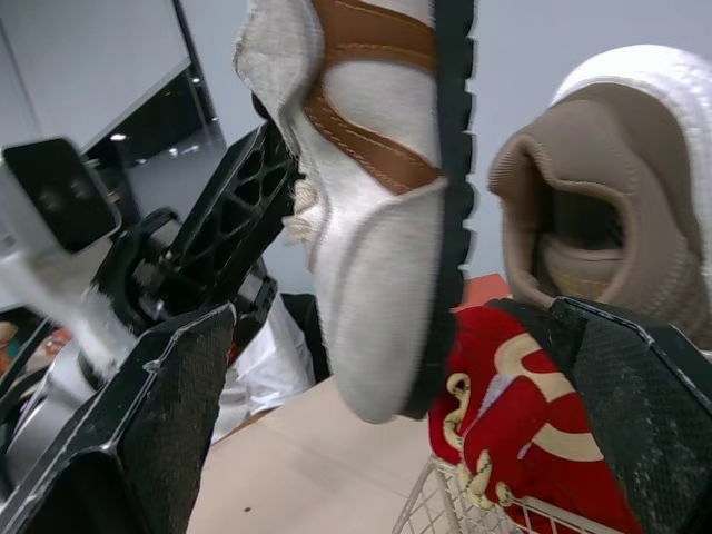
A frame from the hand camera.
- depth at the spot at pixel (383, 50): 104 millimetres
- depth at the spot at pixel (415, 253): 112 millimetres
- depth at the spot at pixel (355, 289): 117 millimetres
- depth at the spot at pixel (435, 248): 112 millimetres
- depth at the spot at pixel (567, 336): 94 millimetres
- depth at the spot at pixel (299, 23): 103 millimetres
